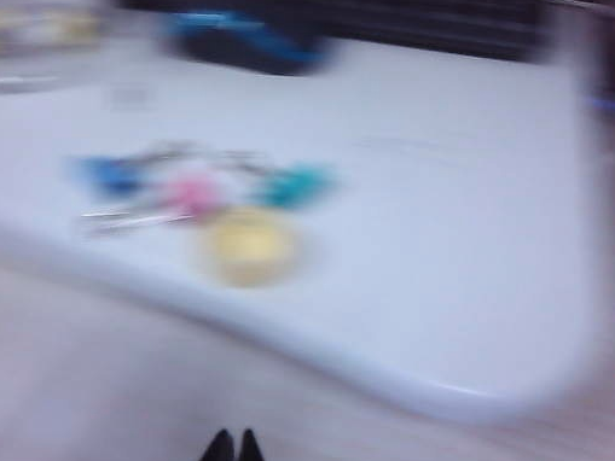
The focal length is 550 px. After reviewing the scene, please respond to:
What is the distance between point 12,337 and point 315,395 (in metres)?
0.137

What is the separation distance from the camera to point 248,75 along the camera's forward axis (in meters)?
0.310

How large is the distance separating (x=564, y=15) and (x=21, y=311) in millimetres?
390

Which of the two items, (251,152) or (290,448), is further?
(251,152)

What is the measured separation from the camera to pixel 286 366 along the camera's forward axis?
0.240m

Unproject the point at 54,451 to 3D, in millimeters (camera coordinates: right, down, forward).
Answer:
(-95, 84, 207)

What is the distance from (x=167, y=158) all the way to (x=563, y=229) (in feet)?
0.562

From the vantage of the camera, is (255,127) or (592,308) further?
(255,127)

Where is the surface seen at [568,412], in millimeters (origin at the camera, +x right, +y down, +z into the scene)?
(107, 75, 231)

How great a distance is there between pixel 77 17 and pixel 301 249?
19.9 cm

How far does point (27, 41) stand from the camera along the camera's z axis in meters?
0.321

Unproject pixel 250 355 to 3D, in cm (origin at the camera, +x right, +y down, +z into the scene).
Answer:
(-2.5, 5.5, 24.2)

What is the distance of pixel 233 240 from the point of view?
0.200 metres

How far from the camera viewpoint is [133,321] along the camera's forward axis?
253 millimetres

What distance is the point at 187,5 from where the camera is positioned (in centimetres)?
29.9

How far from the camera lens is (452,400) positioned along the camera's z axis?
6.77 inches

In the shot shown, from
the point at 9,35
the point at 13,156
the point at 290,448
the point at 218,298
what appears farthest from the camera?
the point at 9,35

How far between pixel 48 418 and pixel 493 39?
0.995ft

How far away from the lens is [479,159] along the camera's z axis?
260 millimetres

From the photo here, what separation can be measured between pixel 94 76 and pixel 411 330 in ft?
0.735

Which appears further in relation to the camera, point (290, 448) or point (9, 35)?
point (9, 35)

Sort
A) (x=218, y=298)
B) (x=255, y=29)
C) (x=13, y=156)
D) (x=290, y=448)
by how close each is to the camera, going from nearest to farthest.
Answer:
(x=218, y=298)
(x=290, y=448)
(x=13, y=156)
(x=255, y=29)

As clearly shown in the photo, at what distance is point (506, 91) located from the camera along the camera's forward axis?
31.0cm
